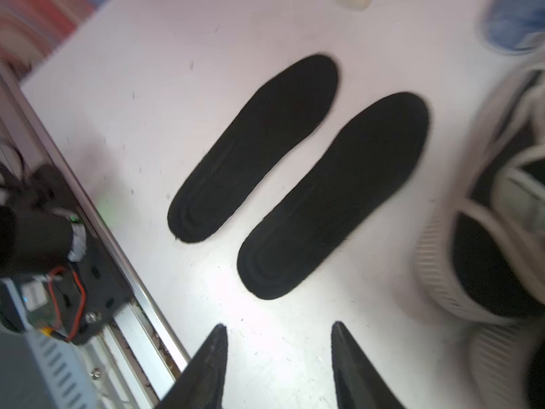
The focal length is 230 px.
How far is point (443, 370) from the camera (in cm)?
19.2
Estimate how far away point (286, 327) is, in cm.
21.4
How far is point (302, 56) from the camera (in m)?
0.268
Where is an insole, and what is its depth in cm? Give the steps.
Location: (366, 164)
Edge pixels: (244, 284), (425, 104)
Apparent span = √((425 - 244)² + (284 - 104)²) = 255 px
Real span ≈ 25.0 cm
Depth = focal length × real span / apparent span = 230 × 25.0 / 255 = 22.5 cm
